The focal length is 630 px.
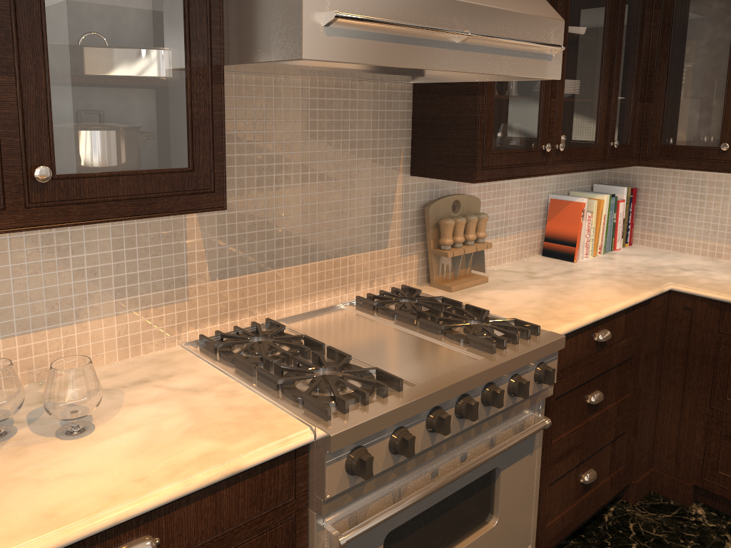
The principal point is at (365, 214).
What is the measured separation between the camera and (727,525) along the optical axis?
2456 millimetres

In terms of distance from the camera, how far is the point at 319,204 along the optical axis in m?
2.06

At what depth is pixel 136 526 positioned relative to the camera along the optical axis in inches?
43.6

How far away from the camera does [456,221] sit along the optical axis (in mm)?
2358

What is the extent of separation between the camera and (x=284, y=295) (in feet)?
6.60

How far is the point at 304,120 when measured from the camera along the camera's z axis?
1.97 m

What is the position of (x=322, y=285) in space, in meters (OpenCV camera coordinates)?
(-0.14, 0.24, 2.11)

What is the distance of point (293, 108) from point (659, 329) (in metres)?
1.72

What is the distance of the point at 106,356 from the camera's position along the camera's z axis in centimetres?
165

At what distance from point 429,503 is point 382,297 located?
0.71 m

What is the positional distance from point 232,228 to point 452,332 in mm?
722

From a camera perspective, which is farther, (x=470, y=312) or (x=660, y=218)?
(x=660, y=218)

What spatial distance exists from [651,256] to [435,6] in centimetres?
207

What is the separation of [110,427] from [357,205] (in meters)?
1.09

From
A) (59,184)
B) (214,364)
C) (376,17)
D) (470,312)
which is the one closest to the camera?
(59,184)

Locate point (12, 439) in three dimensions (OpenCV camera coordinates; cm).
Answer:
(-71, 46, 127)

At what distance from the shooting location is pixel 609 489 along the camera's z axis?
2435 mm

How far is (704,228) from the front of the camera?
3.00m

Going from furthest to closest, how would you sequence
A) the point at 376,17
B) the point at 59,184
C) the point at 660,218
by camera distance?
the point at 660,218
the point at 376,17
the point at 59,184

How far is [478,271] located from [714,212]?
129 cm

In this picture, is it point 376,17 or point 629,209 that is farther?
point 629,209

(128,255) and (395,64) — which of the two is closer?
(395,64)

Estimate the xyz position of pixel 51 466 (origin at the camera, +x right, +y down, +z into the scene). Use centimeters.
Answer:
(-59, 47, 118)
